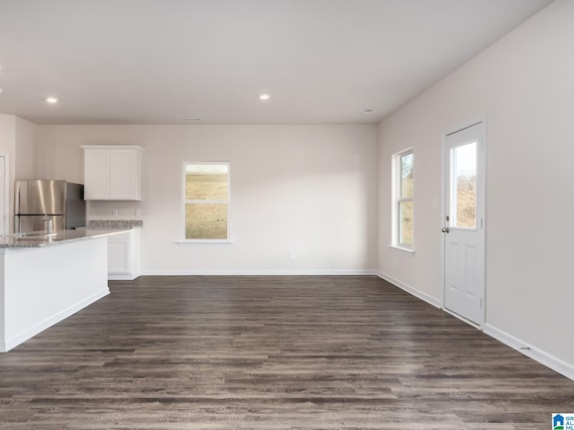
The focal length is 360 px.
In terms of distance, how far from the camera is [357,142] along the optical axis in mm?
6647

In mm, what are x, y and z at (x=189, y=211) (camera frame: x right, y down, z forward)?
(-1792, -57, 6576)

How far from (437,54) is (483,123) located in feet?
2.66

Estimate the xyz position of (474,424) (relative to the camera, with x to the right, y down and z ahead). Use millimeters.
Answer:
(1001, 1122, 1988)

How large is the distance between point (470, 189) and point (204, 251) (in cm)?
441

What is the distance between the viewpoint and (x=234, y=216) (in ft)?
21.5

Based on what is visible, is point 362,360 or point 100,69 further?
point 100,69

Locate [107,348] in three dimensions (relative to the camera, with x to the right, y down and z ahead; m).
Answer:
(-1.50, 1.12, 2.98)

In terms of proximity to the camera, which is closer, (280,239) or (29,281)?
(29,281)

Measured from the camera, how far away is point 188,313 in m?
4.06

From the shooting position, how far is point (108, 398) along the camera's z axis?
7.12ft

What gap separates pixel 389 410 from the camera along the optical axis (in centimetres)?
211

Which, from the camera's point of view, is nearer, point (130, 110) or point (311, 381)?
point (311, 381)

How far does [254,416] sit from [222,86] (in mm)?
3690

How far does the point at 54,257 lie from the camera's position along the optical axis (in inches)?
143

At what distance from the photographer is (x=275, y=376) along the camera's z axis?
2.51 meters

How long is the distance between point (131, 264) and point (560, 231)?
18.8ft

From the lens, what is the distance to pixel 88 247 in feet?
14.4

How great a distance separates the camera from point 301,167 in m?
6.59

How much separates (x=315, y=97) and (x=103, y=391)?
4.12 meters

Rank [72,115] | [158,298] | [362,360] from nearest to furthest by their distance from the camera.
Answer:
[362,360]
[158,298]
[72,115]

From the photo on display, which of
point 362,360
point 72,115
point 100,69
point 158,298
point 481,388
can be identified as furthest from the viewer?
point 72,115

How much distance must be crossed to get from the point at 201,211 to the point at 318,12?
14.6 ft
